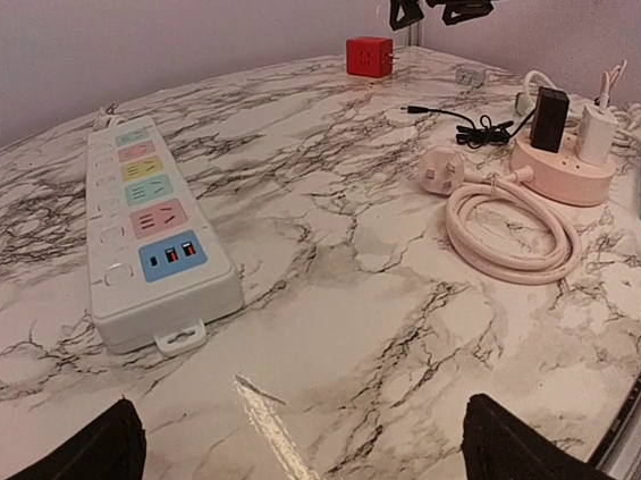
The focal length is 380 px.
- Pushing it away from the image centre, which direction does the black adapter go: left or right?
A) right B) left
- A
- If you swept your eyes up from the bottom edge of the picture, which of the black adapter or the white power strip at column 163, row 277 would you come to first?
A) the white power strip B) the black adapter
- A
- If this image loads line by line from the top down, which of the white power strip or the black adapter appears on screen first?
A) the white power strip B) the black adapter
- B
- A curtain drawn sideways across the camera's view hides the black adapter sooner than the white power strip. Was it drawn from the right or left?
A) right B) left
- A
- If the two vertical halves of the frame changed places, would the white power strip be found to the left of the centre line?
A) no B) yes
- A
